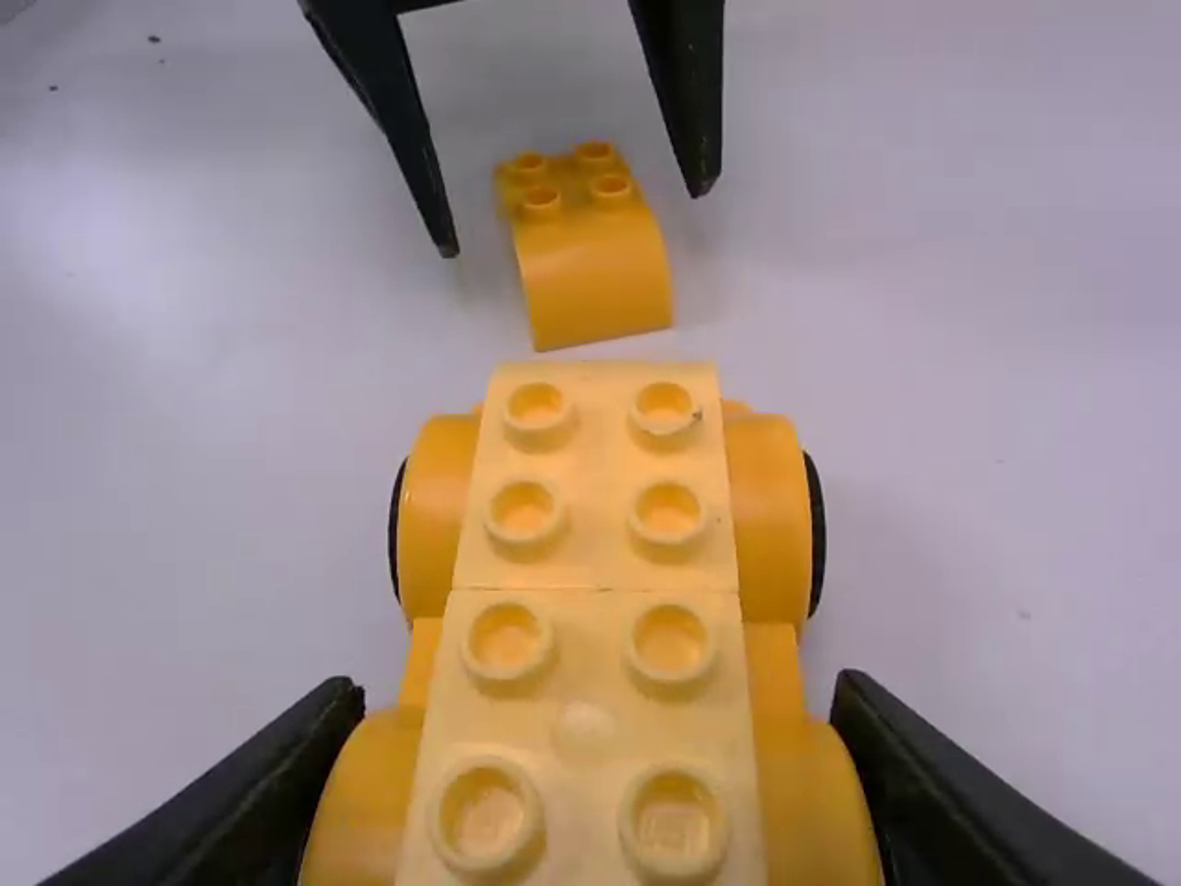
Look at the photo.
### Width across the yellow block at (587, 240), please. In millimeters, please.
32

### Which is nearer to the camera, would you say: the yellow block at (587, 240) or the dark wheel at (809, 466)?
dark wheel

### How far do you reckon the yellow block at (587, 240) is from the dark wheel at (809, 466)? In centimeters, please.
7.7

